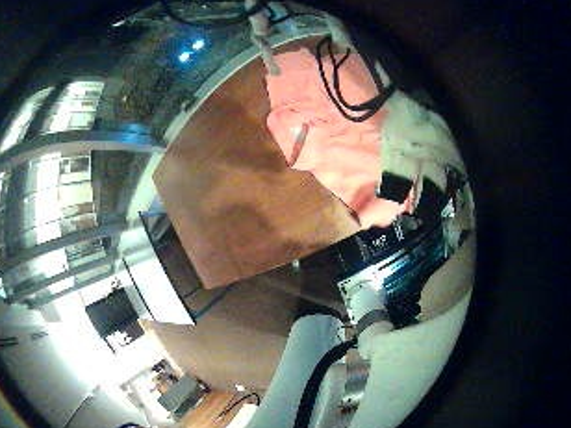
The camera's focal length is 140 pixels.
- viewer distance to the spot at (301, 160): 33 cm.
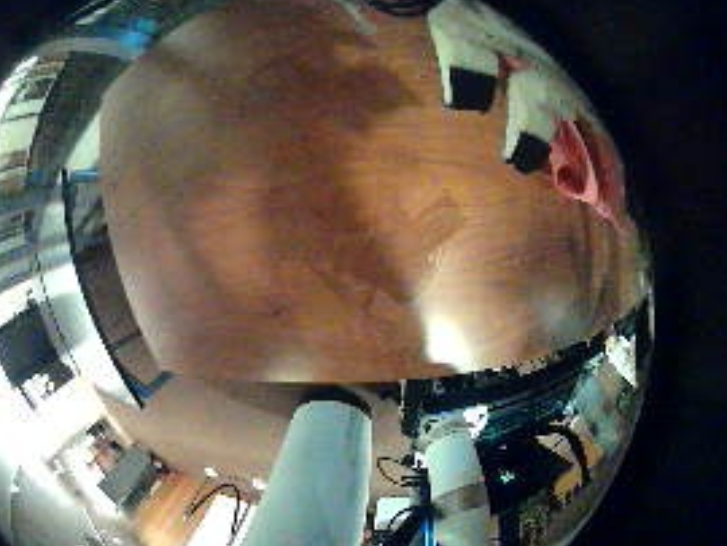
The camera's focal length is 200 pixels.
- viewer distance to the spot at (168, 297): 18 cm.
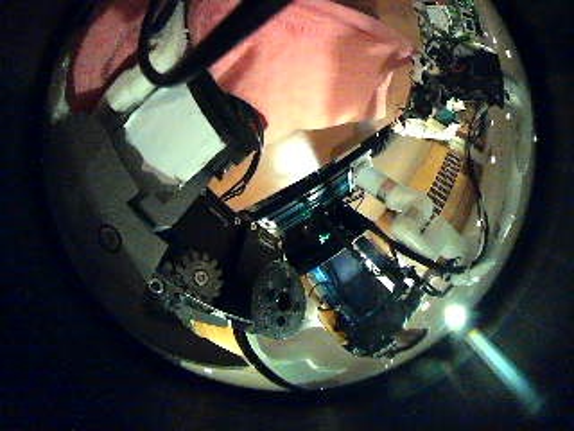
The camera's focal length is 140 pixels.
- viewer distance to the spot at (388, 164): 207 cm.
